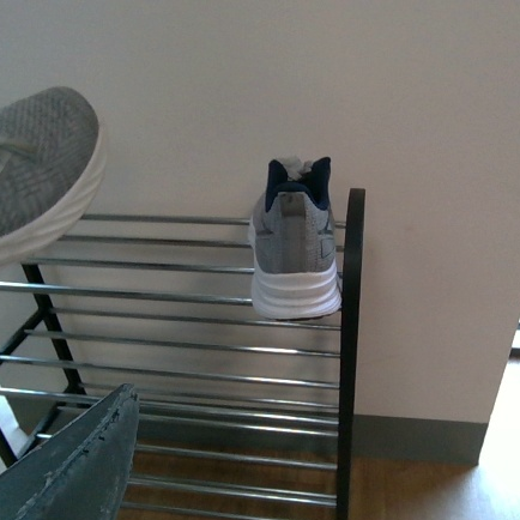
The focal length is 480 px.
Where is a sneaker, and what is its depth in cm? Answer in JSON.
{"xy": [292, 222], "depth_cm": 37.5}
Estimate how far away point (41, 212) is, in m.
0.316
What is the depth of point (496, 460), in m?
0.911
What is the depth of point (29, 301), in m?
0.780
